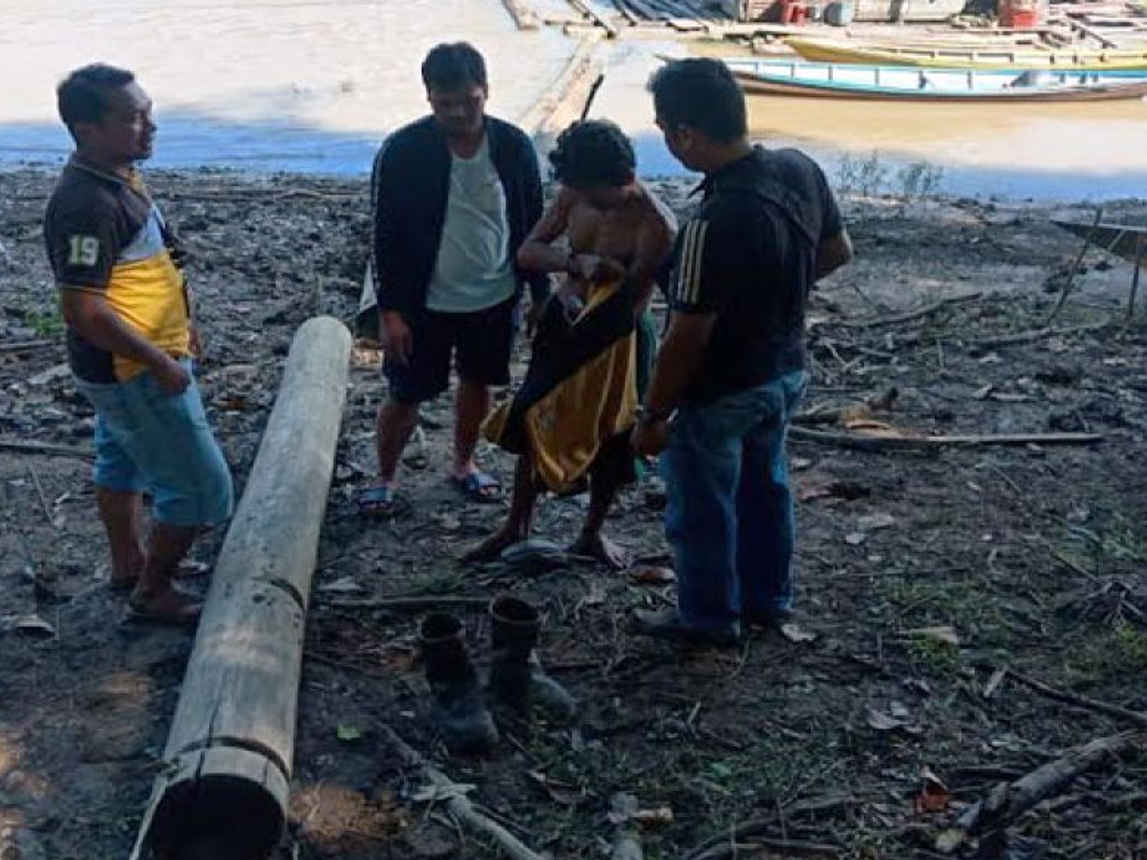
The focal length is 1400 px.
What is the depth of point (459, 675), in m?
3.678
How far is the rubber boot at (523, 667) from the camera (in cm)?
382.6
